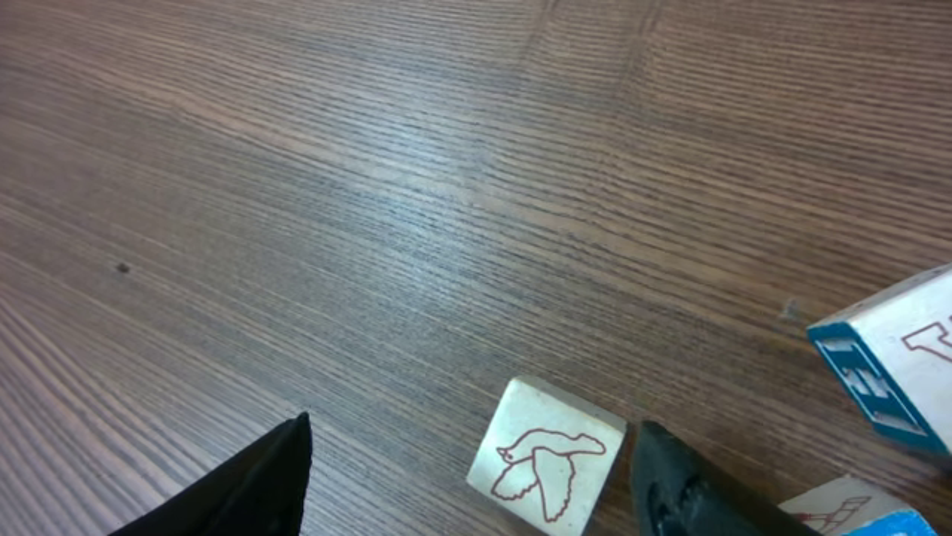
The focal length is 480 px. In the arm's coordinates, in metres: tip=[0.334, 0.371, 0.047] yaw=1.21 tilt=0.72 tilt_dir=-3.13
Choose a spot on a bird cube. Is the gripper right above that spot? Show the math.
Bird cube: pixel (554, 438)
Going straight down, the gripper lands at: (505, 430)
Gap right in the image: about 0.012 m
Gap up in the image: about -0.002 m
Image right, in the arm's axes = (cos(yaw), sin(yaw)) = (cos(1.21), sin(1.21)) = (0.353, 0.936)
Image up, in the arm's axes = (-sin(yaw), cos(yaw)) = (-0.936, 0.353)
Move = gap right * image right + gap up * image up = 0.012 * (0.353, 0.936) + (-0.002) * (-0.936, 0.353) = (0.006, 0.011) m
Target = tip + move = (0.334, 0.371) + (0.006, 0.011) = (0.340, 0.382) m
Length of the move = sqrt(0.006^2 + 0.011^2) = 0.013 m
Lined up (within 0.02 m)? 0.013 < 0.02, so yes
